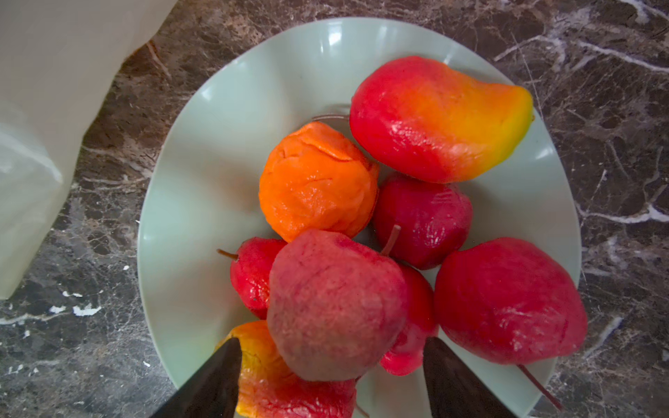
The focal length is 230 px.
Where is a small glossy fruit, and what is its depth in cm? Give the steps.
Position in the image: (314, 181)
Opposite edges: (272, 150), (361, 230)
Apparent span = √((361 − 272)² + (230 − 150)²) = 120 px
Actual span ≈ 6.6 cm
Depth = focal length × actual span ÷ apparent span = 230 × 6.6 ÷ 120 = 12.7 cm
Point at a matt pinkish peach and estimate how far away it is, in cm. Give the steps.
Position in the image: (333, 304)
Opposite edges: (269, 301), (407, 314)
Apparent span = √((407 − 269)² + (314 − 301)²) = 139 px
Actual span ≈ 5.7 cm
Depth = focal length × actual span ÷ apparent span = 230 × 5.7 ÷ 139 = 9.4 cm
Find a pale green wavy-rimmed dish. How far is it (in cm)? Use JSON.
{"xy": [202, 181], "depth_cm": 13.5}
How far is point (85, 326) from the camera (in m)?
0.18
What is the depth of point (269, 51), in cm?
12.3
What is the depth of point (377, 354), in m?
0.09
